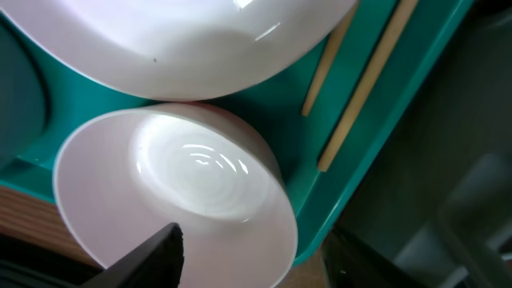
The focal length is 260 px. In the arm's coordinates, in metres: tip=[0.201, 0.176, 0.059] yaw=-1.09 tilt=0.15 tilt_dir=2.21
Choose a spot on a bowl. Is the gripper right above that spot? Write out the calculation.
Bowl: pixel (162, 164)
Going straight down, the gripper lands at: (270, 155)
Error right in the picture ≈ -0.067 m
Error up in the picture ≈ -0.011 m
Picture right, in the arm's axes = (cos(yaw), sin(yaw)) = (cos(-1.09), sin(-1.09)) = (0.462, -0.887)
Picture up, in the arm's axes = (-sin(yaw), cos(yaw)) = (0.887, 0.462)
Move = error right · picture right + error up · picture up = -0.067 · (0.462, -0.887) + (-0.011) · (0.887, 0.462) = (-0.041, 0.054) m
Target = tip + move = (0.201, 0.176) + (-0.041, 0.054) = (0.160, 0.230) m
Length of the move = √((-0.041)² + 0.054²) = 0.068 m
Lined up (within 0.02 m)? 0.068 ≥ 0.02, so no
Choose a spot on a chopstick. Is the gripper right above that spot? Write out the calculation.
Chopstick: pixel (350, 109)
Going straight down, the gripper lands at: (270, 155)
Error right in the picture ≈ 0.040 m
Error up in the picture ≈ 0.031 m
Picture right, in the arm's axes = (cos(yaw), sin(yaw)) = (cos(-1.09), sin(-1.09)) = (0.462, -0.887)
Picture up, in the arm's axes = (-sin(yaw), cos(yaw)) = (0.887, 0.462)
Move = error right · picture right + error up · picture up = 0.040 · (0.462, -0.887) + 0.031 · (0.887, 0.462) = (0.046, -0.021) m
Target = tip + move = (0.201, 0.176) + (0.046, -0.021) = (0.247, 0.155) m
Length of the move = √(0.046² + (-0.021)²) = 0.051 m
Lined up (within 0.02 m)? 0.051 ≥ 0.02, so no
